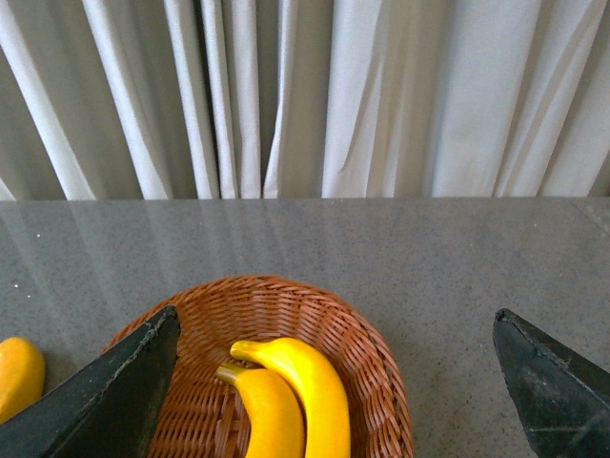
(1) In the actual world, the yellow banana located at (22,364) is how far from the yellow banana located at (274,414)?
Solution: About 9.3 in
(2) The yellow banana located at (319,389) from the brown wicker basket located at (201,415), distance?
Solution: About 4.2 in
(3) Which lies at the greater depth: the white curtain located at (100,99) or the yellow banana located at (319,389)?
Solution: The white curtain
